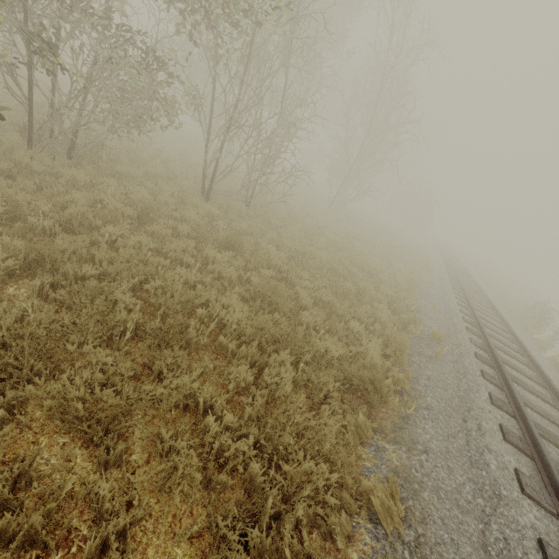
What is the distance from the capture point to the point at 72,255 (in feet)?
14.0

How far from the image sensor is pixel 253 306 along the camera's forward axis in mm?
5477

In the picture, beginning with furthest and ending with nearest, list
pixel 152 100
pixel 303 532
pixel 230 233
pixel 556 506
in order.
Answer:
1. pixel 152 100
2. pixel 230 233
3. pixel 556 506
4. pixel 303 532

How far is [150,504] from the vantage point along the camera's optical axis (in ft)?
8.24

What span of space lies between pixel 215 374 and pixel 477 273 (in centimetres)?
2950

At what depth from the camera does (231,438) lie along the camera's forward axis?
122 inches

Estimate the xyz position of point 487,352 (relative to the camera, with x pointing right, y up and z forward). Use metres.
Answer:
(5.71, -2.00, 7.66)

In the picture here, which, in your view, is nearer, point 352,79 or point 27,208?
point 27,208

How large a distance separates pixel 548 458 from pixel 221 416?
488cm

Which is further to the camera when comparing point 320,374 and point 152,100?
point 152,100

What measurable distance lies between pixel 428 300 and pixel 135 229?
1021 cm

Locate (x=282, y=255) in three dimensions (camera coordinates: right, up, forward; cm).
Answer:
(9, 69, 802)

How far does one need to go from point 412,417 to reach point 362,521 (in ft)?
6.47

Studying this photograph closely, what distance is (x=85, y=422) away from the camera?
95.9 inches

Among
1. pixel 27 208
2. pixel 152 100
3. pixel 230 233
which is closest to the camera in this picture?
pixel 27 208

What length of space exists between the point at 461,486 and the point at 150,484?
3.67 m

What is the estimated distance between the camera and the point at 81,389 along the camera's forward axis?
7.98 feet

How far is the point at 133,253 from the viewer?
4.92 meters

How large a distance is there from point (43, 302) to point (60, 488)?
2597 mm

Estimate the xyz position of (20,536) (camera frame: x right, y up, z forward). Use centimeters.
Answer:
(-171, -170, 185)

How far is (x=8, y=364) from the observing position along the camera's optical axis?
2.80 metres

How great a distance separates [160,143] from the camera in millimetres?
14836

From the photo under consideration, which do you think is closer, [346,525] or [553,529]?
[346,525]
